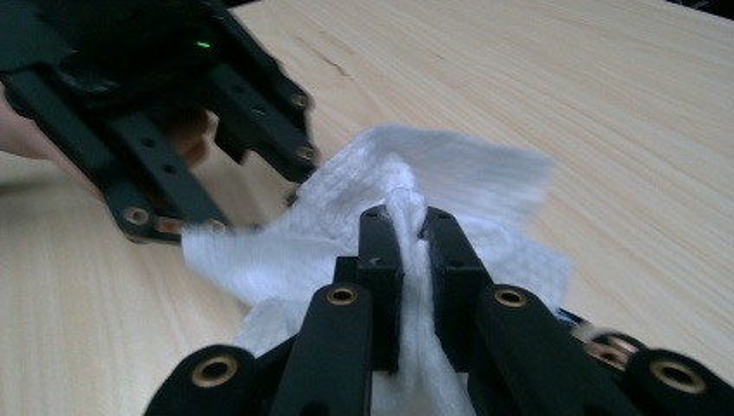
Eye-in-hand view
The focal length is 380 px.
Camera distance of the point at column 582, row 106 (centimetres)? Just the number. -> 27.2
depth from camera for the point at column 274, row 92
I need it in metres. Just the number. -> 0.146
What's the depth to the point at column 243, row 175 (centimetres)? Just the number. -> 24.0
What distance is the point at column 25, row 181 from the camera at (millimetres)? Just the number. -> 245
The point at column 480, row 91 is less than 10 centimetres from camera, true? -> No
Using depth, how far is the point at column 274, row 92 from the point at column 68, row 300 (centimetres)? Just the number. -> 15.0
